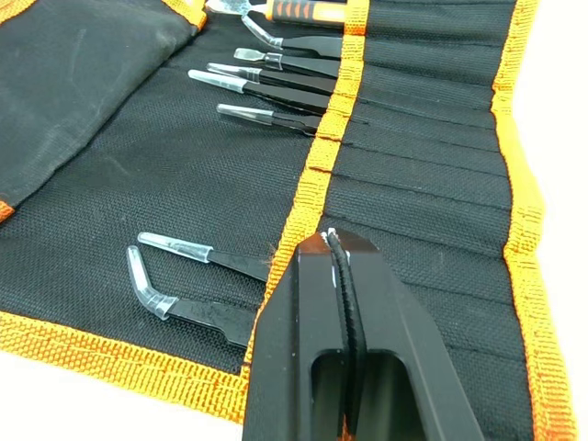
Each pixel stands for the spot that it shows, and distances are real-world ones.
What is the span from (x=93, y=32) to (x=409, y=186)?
6.00 inches

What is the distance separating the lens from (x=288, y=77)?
0.154 m

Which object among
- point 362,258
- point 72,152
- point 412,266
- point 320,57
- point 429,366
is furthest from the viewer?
point 320,57

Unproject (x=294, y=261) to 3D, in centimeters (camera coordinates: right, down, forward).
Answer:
(-0.1, 1.0, 8.0)

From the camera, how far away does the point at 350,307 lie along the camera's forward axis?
0.064 m

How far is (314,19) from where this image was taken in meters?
0.165

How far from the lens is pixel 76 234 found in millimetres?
115

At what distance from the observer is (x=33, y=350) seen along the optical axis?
0.091 meters

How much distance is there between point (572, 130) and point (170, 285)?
0.154m

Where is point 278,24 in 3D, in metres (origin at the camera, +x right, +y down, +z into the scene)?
(-0.009, -0.092, 0.172)

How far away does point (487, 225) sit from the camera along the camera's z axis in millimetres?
111

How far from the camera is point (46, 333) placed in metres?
0.094

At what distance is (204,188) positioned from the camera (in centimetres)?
12.6

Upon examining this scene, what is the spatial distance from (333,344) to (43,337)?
82 mm

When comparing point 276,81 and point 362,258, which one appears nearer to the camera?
point 362,258

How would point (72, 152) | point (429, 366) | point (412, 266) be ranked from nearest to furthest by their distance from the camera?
point (429, 366) → point (412, 266) → point (72, 152)

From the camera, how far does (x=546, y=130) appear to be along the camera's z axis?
13.7 centimetres

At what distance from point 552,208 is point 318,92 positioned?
0.095m

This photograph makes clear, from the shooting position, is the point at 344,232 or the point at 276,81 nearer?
the point at 344,232

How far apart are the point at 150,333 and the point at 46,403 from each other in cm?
2.8

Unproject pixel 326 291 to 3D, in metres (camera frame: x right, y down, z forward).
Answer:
(0.005, 0.014, 0.067)

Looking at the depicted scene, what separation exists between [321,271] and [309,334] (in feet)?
0.055
